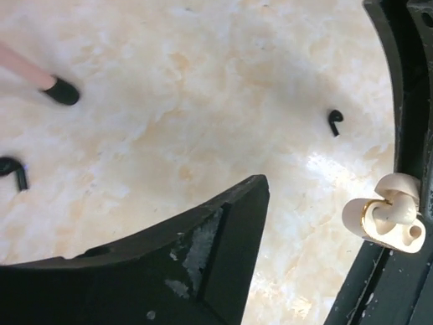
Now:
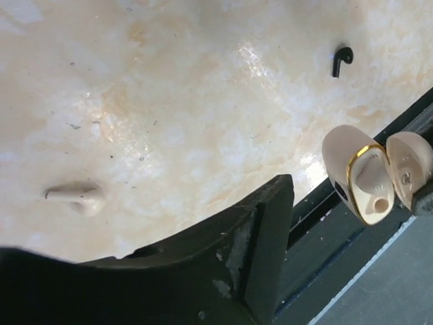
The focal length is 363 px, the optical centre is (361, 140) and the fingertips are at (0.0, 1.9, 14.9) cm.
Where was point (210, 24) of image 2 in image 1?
[228, 145]
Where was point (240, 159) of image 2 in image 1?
[294, 229]
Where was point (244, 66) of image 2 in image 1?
[264, 160]
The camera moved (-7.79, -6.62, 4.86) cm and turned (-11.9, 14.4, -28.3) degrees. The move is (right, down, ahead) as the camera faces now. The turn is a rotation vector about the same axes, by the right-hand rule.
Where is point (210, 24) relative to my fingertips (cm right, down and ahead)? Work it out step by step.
Match in image 1: (228, 145)
Lens distortion: small
Corrected for the turn = (228, 145) rotated by (11.9, -14.4, 28.3) degrees = (144, -34)
Parallax in x = 144 - 210 = -66 px
Pixels from centre = 144 - 361 = -217 px
Depth = (focal length · move right - pixels from centre · move ahead) / parallax = (363 · (-7.79) - (-217) · 4.86) / (-66) = (-2827.77 - (-1054.62)) / (-66) = -1773.15 / (-66) = 26.9 cm
Right of the camera = (x - centre x) · depth / focal length = (210 - 361) · 26.9 / 363 = -11.2 cm
Down from the camera = (y - centre y) · depth / focal length = (24 - 140) · 26.9 / 363 = -8.6 cm
Offset = (right, down, depth) - fingertips = (-11.2, -8.6, 26.9) - (0.0, 1.9, 14.9) = (-11.2, -10.5, 12.0) cm
If I closed now, would that point be between the fingertips? no
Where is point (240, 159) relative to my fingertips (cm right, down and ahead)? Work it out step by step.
Match in image 1: (294, 229)
Lens distortion: small
Corrected for the turn = (294, 229) rotated by (11.9, -14.4, 28.3) degrees = (179, 91)
Parallax in y = 91 - 159 = -68 px
Pixels from centre = 91 - 140 = -49 px
Depth = (focal length · move down - pixels from centre · move ahead) / parallax = (363 · (-6.62) - (-49) · 4.86) / (-68) = (-2403.06 - (-238.14)) / (-68) = -2164.92 / (-68) = 31.8 cm
Right of the camera = (x - centre x) · depth / focal length = (240 - 361) · 31.8 / 363 = -10.6 cm
Down from the camera = (y - centre y) · depth / focal length = (159 - 140) · 31.8 / 363 = 1.7 cm
Offset = (right, down, depth) - fingertips = (-10.6, 1.7, 31.8) - (0.0, 1.9, 14.9) = (-10.6, -0.2, 16.9) cm
If I closed now, would that point be between the fingertips? no
